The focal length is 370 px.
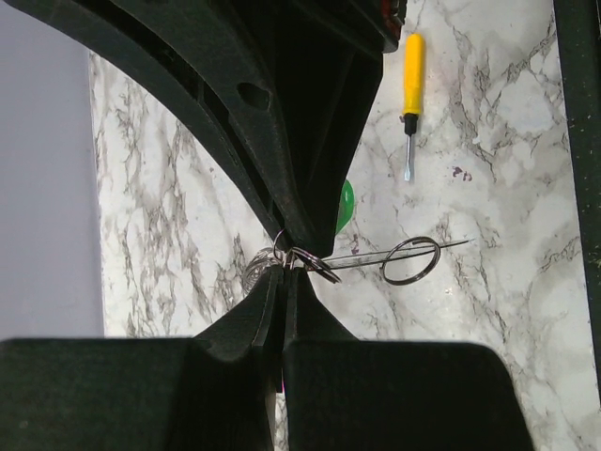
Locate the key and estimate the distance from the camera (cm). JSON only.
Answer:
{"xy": [413, 278], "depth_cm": 38.5}

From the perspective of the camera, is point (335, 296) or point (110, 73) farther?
point (110, 73)

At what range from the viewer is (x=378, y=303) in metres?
0.41

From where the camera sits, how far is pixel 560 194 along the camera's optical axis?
1.052 ft

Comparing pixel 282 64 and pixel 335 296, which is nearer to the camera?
pixel 282 64

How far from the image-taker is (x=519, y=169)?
1.103 ft

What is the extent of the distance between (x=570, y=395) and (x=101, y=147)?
75.4cm

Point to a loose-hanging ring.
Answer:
(410, 260)

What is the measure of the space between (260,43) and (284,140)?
1.11 inches

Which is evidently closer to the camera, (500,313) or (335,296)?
(500,313)

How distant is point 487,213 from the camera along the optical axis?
1.148 feet

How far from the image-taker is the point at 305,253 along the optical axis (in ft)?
0.49

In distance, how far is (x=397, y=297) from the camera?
39.4cm

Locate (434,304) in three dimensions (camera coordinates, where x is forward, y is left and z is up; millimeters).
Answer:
(375, -134, -76)

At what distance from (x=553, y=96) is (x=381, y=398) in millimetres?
386

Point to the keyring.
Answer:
(282, 256)

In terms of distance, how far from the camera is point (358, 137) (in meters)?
0.14

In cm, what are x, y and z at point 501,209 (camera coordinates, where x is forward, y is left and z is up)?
(34.4, -18.6, 1.9)

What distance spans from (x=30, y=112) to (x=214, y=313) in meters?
0.46

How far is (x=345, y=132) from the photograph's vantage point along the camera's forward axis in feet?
0.47
